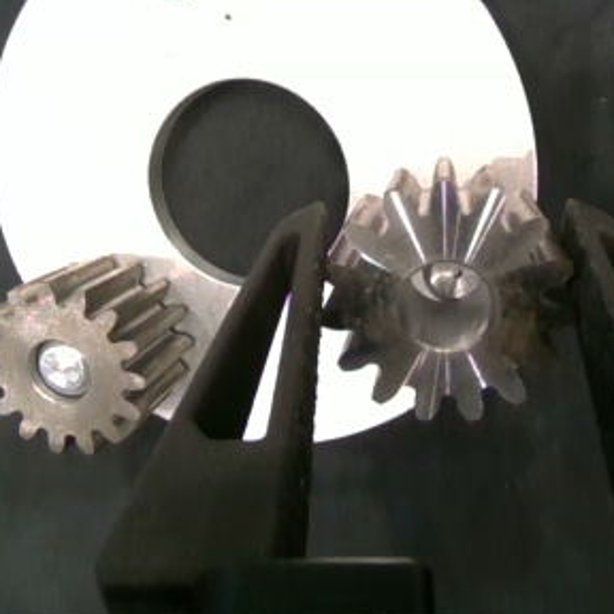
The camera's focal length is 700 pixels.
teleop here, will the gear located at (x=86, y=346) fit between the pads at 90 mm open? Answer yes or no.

Yes

